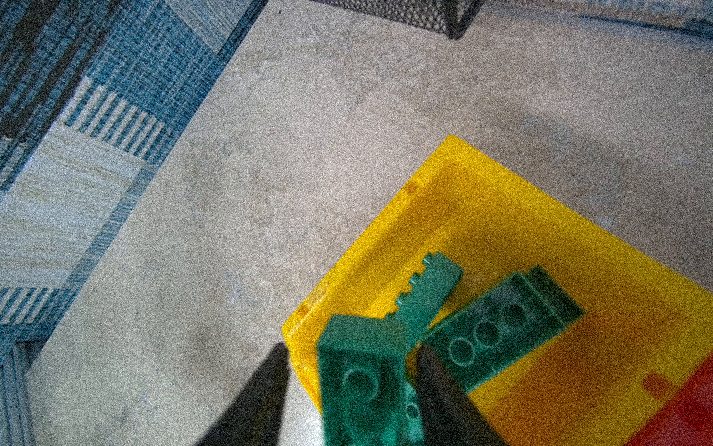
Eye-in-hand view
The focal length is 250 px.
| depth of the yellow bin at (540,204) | 11.1 centimeters |
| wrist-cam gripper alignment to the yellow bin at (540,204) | 8.5 centimeters right, 4.3 centimeters up |
